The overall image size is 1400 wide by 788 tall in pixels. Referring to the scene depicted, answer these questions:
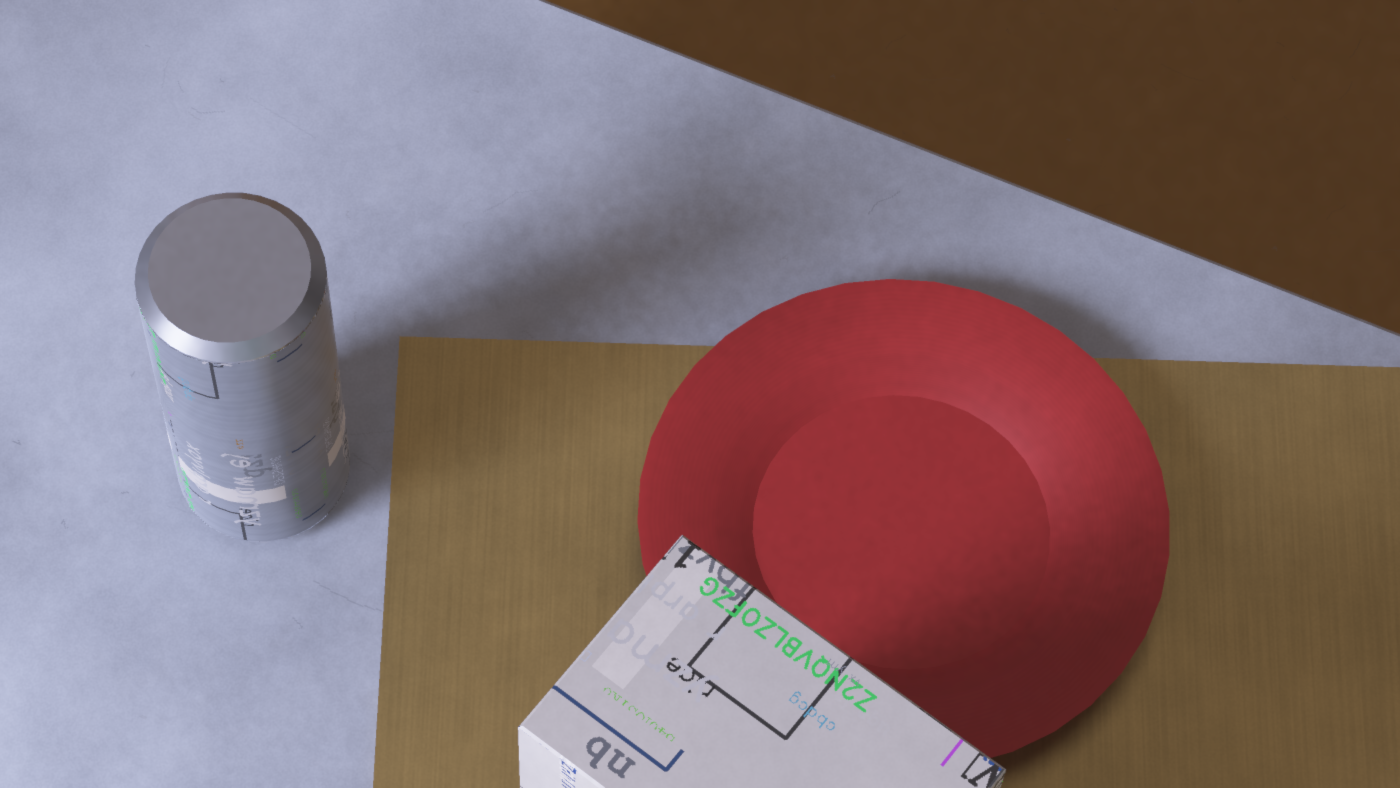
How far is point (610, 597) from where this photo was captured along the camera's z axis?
1.138m

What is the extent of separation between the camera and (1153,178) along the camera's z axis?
79.54 inches

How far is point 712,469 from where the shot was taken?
3.758 feet

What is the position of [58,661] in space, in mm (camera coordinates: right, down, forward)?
(-193, 81, 1123)

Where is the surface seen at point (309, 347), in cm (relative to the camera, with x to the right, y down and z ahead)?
(-10.9, -1.3, 104.1)

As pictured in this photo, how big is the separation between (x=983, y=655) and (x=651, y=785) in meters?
0.219

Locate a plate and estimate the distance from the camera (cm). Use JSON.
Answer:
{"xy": [924, 497], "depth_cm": 115.1}

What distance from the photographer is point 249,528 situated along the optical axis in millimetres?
1128

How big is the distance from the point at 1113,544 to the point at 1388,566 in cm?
8.7

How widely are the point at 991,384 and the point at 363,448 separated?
196mm

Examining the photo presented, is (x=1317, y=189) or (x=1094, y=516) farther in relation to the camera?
(x=1317, y=189)

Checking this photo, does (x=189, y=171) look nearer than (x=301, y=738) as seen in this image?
No

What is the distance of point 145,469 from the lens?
1.151m

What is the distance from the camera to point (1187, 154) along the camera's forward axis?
79.82 inches

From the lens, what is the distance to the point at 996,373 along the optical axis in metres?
1.163

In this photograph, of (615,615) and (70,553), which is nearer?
(615,615)

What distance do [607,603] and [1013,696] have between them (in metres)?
0.127

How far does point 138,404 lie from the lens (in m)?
1.161
